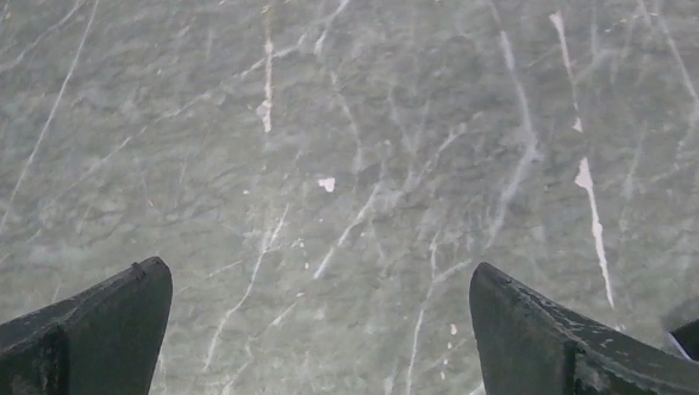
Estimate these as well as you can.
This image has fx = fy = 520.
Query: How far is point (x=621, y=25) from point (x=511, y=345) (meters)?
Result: 0.344 meters
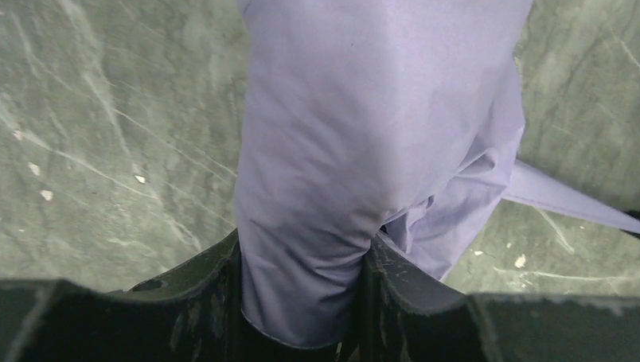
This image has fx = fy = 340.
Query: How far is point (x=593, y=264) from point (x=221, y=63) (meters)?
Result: 0.229 meters
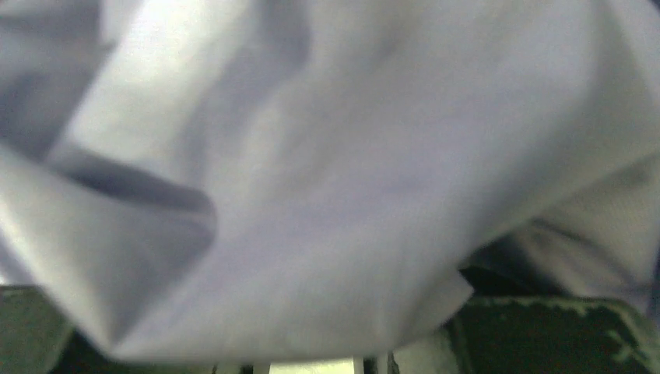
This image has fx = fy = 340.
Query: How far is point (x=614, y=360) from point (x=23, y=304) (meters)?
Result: 0.058 meters
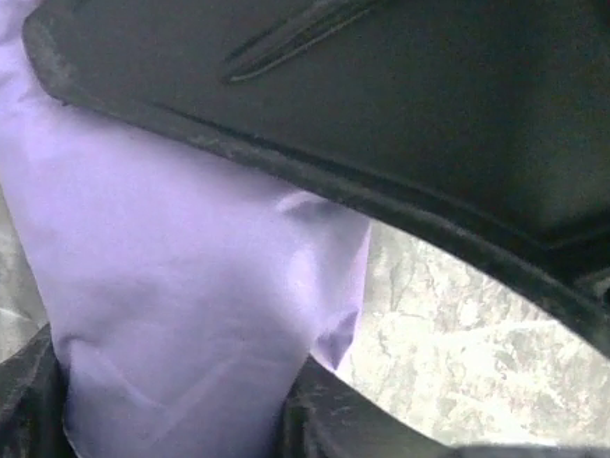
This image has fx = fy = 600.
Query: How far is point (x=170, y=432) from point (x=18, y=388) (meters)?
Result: 0.027 meters
